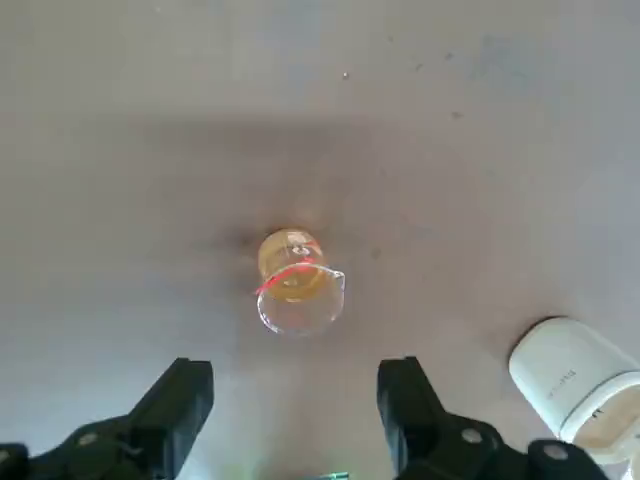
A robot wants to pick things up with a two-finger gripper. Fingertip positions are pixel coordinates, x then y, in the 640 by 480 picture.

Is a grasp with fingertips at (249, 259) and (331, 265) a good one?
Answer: Yes

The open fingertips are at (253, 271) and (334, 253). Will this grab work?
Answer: Yes

